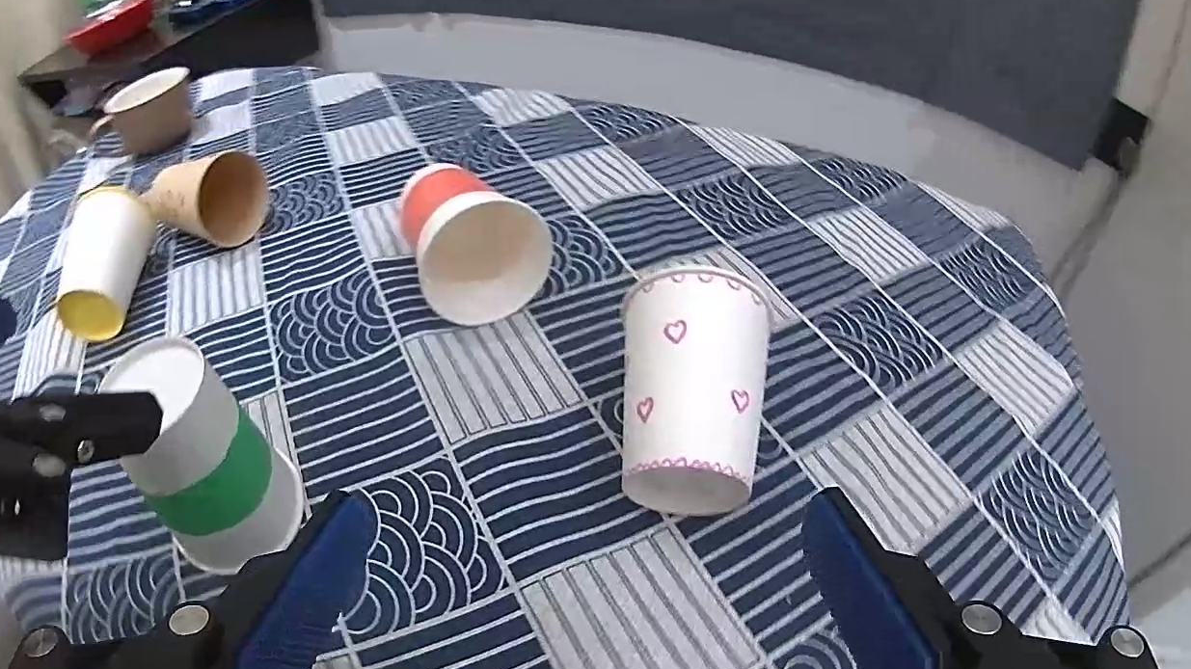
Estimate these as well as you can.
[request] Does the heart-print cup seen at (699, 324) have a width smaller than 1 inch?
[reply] No
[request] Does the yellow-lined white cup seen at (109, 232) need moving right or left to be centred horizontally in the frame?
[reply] right
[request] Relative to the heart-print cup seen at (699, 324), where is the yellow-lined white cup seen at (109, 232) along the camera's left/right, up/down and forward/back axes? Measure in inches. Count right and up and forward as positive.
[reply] [-14.4, +2.6, +2.4]
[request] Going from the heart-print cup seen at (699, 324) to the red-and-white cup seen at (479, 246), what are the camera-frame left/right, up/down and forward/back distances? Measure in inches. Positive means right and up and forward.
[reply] [-4.0, +1.6, +2.4]
